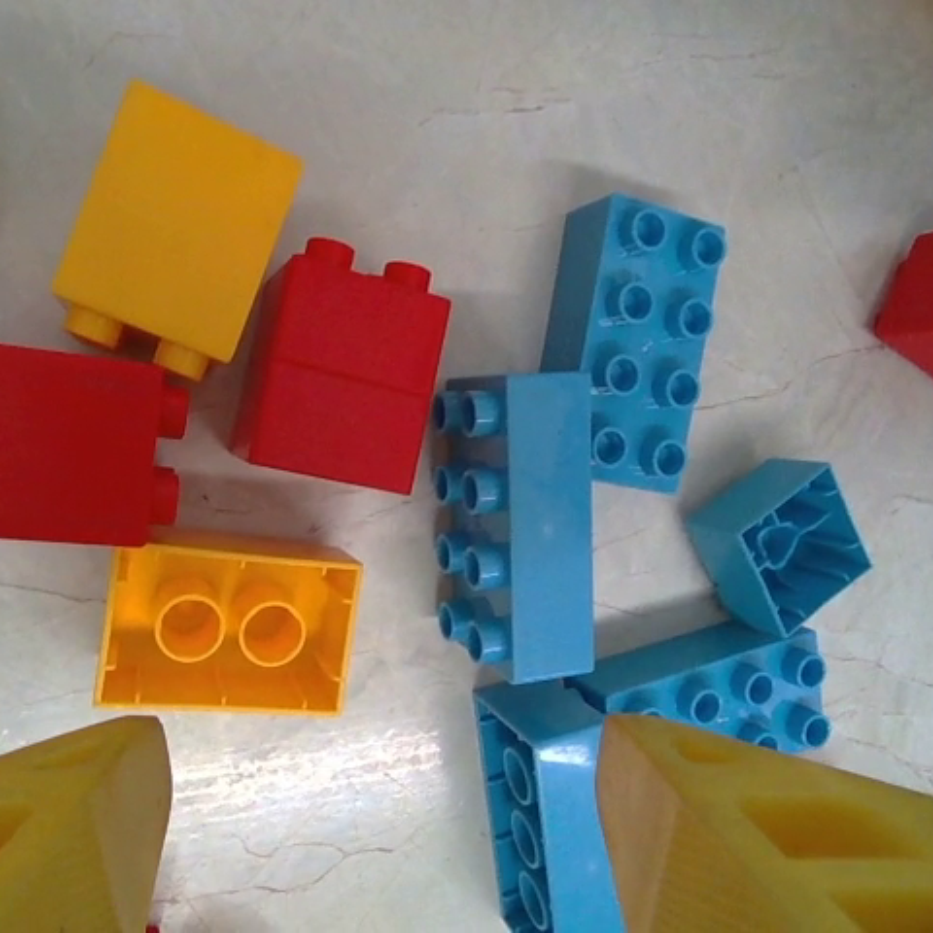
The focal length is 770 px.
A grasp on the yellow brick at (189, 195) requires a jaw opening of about 3.1 cm.
